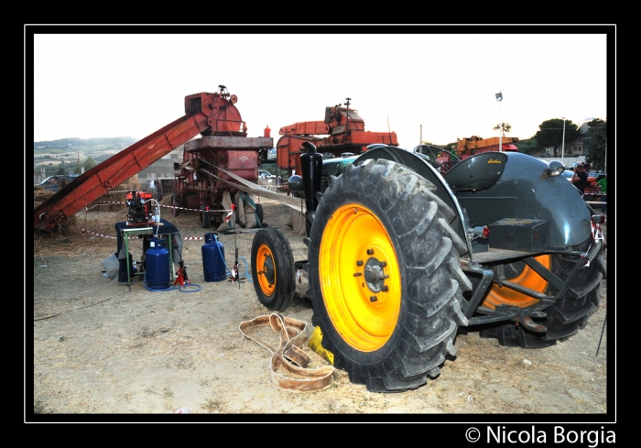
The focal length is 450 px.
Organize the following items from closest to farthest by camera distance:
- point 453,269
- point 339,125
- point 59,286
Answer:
1. point 453,269
2. point 59,286
3. point 339,125

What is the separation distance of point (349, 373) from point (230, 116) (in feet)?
36.2

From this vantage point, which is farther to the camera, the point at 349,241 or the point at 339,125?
the point at 339,125

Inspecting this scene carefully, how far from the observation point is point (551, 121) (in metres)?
58.7

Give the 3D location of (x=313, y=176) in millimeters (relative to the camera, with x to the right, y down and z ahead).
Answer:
(-70, -484, 4566)

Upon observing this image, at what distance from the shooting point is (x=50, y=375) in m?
3.68

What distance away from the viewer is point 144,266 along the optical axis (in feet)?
22.6

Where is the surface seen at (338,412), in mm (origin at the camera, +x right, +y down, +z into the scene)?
(122, 1287, 3064)

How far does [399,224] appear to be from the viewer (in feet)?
9.11

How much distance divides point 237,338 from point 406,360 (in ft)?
7.21

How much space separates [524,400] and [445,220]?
1.55 meters

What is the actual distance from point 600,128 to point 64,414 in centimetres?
4069

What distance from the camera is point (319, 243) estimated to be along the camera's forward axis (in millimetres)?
3604

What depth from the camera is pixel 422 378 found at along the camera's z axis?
113 inches

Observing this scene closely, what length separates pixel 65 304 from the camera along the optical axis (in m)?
5.73

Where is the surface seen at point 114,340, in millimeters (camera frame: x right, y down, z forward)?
(-2040, 1154, 4457)

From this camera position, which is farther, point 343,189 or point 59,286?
point 59,286

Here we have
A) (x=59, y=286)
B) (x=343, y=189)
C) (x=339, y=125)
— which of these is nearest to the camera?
(x=343, y=189)

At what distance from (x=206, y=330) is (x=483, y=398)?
9.23 ft

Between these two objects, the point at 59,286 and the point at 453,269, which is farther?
the point at 59,286

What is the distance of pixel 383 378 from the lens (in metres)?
2.95

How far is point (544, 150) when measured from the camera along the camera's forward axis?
55906 mm

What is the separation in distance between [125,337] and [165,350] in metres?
0.62
